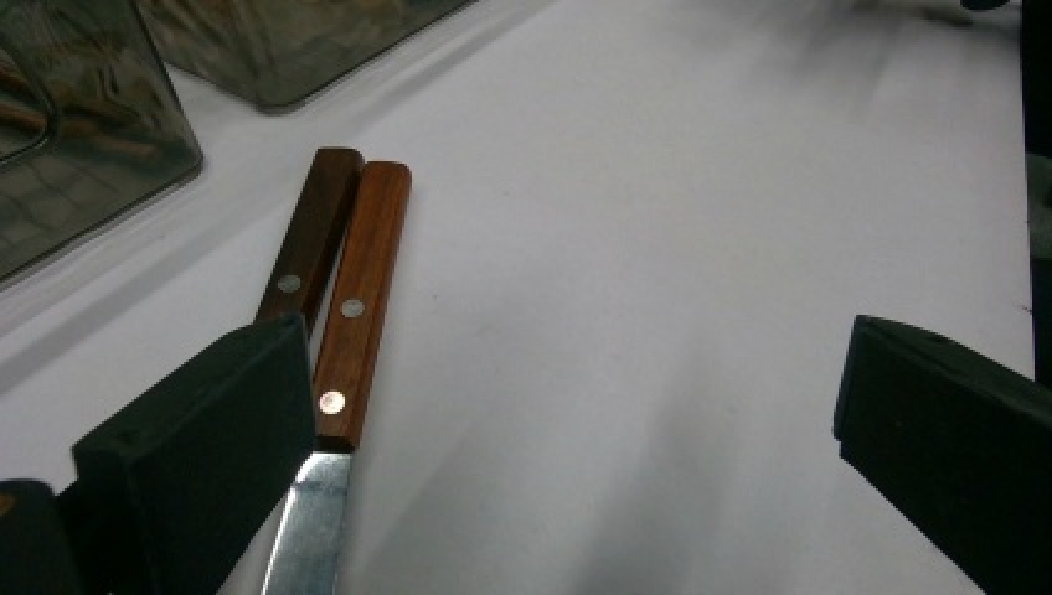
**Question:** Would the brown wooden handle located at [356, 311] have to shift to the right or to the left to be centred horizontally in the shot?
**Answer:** Right

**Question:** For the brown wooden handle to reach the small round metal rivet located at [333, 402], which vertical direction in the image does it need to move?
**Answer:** Down

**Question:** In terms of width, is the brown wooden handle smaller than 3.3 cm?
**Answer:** Yes

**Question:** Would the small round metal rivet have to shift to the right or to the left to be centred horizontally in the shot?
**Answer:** Right

